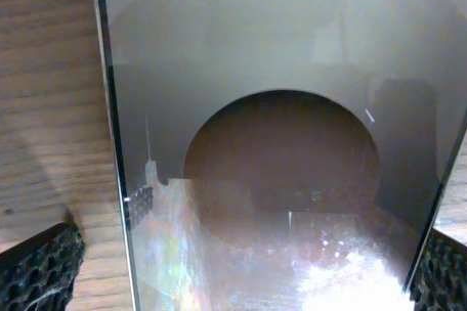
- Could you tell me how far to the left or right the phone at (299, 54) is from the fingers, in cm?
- 1.3 cm to the right
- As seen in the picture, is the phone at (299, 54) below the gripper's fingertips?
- no
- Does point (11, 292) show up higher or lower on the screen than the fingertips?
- lower
